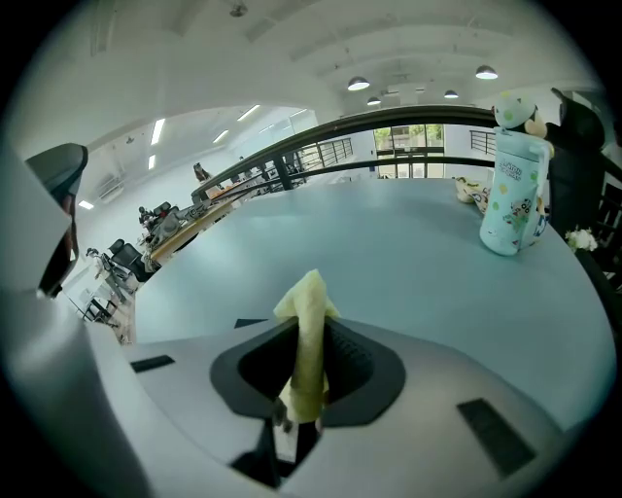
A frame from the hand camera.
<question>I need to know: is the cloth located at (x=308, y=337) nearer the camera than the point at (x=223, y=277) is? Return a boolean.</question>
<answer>true</answer>
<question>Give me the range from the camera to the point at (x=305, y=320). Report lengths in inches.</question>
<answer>The point at (x=305, y=320) is at a depth of 3.2 inches.</answer>
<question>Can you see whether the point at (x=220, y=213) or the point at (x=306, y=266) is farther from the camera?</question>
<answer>Of the point at (x=220, y=213) and the point at (x=306, y=266), the camera is farther from the point at (x=220, y=213).</answer>
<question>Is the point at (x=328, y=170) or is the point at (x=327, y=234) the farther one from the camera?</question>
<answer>In this photo, of the point at (x=328, y=170) and the point at (x=327, y=234), the more distant one is the point at (x=328, y=170).</answer>
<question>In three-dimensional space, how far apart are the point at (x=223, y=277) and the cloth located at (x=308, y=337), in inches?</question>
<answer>The vector from the point at (x=223, y=277) to the cloth located at (x=308, y=337) has a length of 10.2 inches.</answer>
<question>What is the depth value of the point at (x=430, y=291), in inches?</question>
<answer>Seen from the camera, the point at (x=430, y=291) lies at a depth of 5.3 inches.</answer>
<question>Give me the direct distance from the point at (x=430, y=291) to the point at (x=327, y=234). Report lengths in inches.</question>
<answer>The distance of the point at (x=430, y=291) from the point at (x=327, y=234) is about 7.8 inches.</answer>
